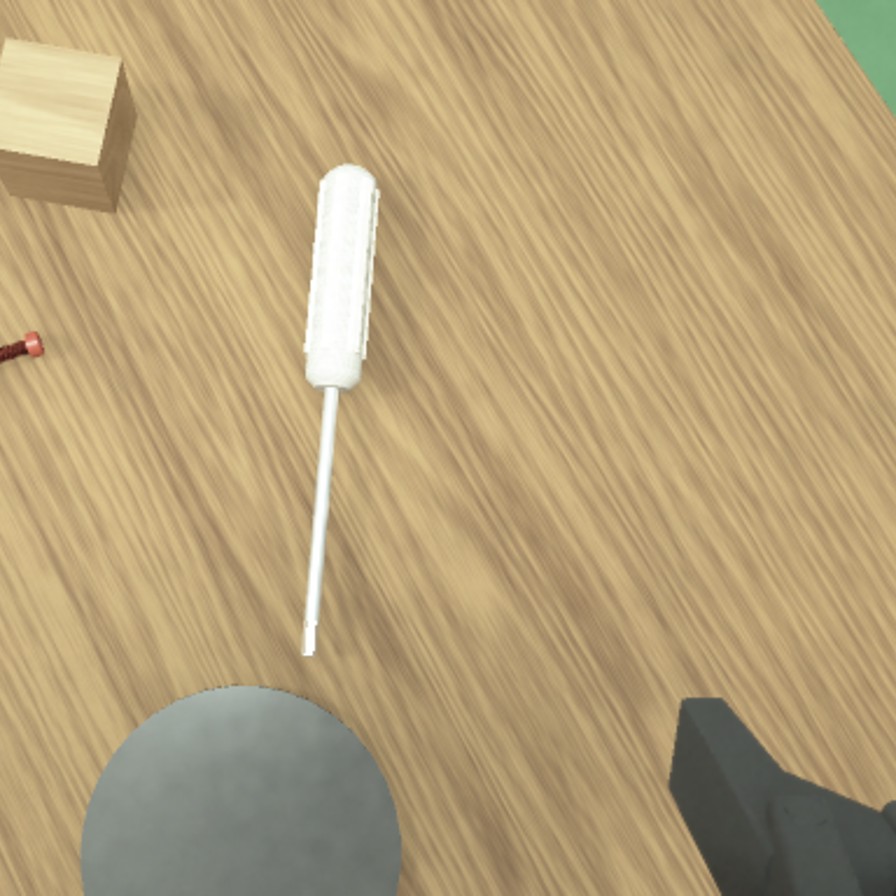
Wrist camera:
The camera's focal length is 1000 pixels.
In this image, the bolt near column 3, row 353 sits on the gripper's left.
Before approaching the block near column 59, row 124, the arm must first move 2.8 inches to the left and 2.9 inches up.
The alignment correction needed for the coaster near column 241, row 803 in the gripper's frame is 0.7 inches to the left and 4.1 inches down.
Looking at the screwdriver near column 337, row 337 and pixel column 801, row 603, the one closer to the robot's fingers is the screwdriver near column 337, row 337.
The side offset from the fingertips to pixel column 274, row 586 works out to 0.4 inches to the left.
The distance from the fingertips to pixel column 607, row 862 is 7.1 inches.
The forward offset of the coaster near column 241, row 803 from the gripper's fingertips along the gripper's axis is 4.1 inches.
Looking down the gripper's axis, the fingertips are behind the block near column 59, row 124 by 7.1 inches.
